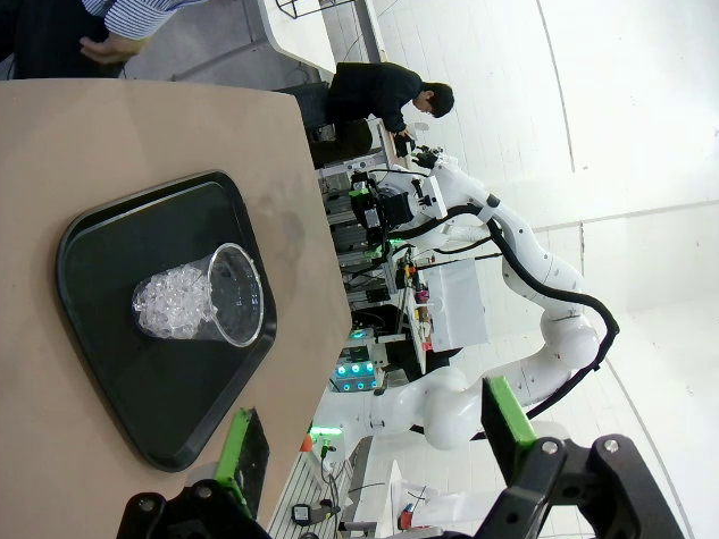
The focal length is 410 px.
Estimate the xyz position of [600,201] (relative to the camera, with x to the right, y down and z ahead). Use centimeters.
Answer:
(256.3, -76.0, 382.6)

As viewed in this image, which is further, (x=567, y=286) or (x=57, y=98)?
(x=567, y=286)

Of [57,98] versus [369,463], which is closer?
[57,98]

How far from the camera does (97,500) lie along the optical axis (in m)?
0.257

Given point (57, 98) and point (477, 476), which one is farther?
point (477, 476)

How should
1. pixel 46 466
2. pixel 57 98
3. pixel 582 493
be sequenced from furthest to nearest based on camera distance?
pixel 57 98 > pixel 46 466 > pixel 582 493

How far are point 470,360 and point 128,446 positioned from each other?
4184 mm

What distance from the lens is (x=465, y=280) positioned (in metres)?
2.830

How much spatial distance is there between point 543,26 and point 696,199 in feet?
8.465

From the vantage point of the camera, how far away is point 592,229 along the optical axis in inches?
155.03

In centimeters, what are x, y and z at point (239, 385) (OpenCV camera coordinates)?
(-15.6, 14.8, 49.8)

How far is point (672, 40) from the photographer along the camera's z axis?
2918 millimetres

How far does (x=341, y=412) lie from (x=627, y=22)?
14.878ft

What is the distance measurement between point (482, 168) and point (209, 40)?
9.453ft

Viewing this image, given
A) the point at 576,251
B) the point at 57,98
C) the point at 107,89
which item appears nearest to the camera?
the point at 57,98

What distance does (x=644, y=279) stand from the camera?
3.977 m

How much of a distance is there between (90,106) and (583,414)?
3708 millimetres

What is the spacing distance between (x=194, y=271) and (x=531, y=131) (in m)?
4.120

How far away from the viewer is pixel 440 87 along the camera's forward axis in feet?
7.911

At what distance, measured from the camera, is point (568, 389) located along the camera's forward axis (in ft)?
2.661

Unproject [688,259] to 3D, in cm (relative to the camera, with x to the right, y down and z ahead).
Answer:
(388.9, -18.3, 374.2)

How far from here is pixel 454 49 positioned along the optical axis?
357.3cm

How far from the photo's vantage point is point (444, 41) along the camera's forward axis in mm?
3563
